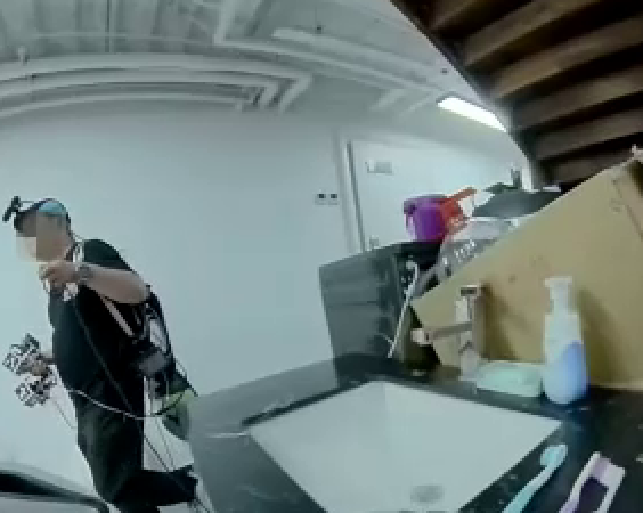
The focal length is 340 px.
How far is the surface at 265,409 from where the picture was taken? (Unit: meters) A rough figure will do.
0.60 m

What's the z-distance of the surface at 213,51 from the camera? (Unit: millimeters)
2201 mm

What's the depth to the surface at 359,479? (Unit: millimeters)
306 mm

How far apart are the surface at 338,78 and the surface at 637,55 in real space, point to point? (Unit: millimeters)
2106 mm

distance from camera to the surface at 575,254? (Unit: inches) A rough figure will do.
15 in

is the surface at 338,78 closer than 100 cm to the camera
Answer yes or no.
No

